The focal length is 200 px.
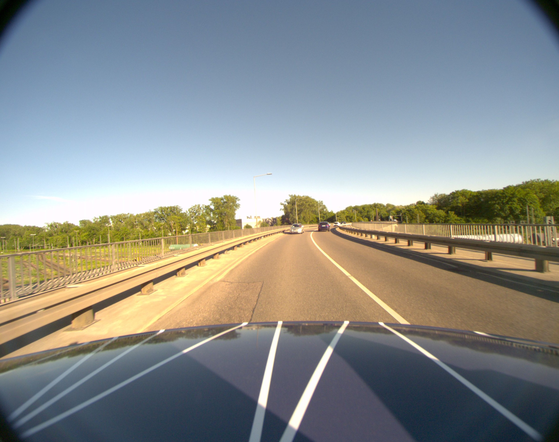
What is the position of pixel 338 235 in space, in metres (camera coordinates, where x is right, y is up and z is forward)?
(6.55, -1.39, 22.38)

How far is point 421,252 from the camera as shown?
29.0 feet

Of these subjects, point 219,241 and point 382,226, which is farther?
point 382,226

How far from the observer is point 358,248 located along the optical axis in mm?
11526

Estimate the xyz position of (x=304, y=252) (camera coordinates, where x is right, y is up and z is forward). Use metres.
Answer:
(1.30, -1.58, 10.65)

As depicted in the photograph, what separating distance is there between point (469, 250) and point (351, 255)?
415 centimetres

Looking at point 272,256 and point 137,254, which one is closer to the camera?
point 137,254

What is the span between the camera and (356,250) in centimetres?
1083

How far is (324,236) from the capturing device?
21808 millimetres

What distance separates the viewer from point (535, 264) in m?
4.84

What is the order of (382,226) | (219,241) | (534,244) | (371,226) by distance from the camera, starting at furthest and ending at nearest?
(371,226), (382,226), (219,241), (534,244)

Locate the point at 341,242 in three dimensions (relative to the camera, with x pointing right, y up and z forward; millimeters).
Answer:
(4699, -1462, 15209)

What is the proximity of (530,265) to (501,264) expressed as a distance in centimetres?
55

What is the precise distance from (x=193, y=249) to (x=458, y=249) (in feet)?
46.4

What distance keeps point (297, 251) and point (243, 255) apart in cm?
306

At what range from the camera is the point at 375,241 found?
1381 centimetres

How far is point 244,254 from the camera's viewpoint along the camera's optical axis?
10.0m

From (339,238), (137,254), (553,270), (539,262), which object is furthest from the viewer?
(339,238)

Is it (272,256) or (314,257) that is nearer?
(314,257)

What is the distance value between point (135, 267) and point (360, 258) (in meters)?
8.91

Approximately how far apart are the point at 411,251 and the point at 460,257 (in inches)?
81.4

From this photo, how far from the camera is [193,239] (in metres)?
11.8

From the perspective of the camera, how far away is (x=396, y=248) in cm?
1037
